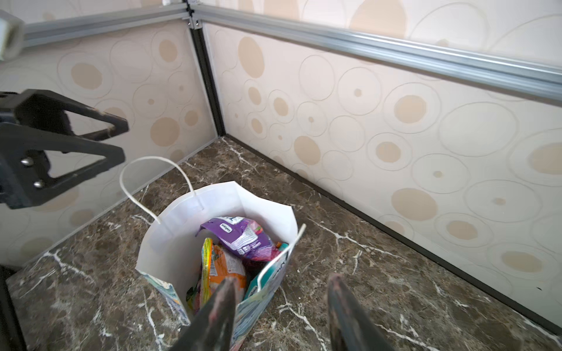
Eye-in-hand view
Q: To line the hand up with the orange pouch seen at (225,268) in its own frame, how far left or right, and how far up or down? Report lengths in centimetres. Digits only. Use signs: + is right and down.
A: (-9.4, 19.3)
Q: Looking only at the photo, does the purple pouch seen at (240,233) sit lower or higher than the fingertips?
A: Higher
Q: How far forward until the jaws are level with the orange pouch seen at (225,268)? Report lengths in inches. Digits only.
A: 6.6
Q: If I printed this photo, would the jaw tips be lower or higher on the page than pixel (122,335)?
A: Higher
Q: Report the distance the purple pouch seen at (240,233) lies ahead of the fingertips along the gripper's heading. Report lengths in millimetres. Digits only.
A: 181
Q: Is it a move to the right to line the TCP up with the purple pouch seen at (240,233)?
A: No
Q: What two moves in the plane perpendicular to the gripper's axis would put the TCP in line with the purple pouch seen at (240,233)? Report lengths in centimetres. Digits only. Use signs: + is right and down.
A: (-6.6, 13.5)
